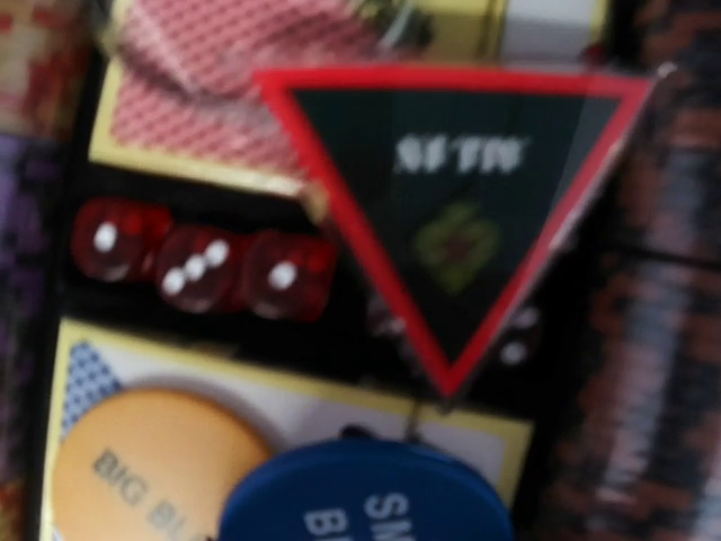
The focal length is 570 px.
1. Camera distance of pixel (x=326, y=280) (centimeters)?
10.3 cm
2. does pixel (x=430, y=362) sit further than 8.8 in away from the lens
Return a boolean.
false
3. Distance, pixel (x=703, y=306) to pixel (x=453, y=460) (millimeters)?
45 mm
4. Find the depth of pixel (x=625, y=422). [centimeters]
8.5 cm
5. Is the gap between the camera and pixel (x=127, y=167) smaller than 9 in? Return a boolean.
true
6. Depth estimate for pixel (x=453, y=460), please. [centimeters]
8.3 cm
